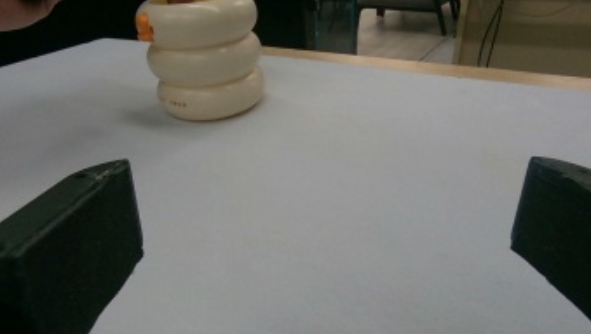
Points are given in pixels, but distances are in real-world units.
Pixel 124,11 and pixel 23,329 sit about 113 cm from each other.
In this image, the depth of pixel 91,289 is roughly 7 cm.
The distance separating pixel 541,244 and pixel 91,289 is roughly 10 cm.
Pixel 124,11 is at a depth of 102 cm.
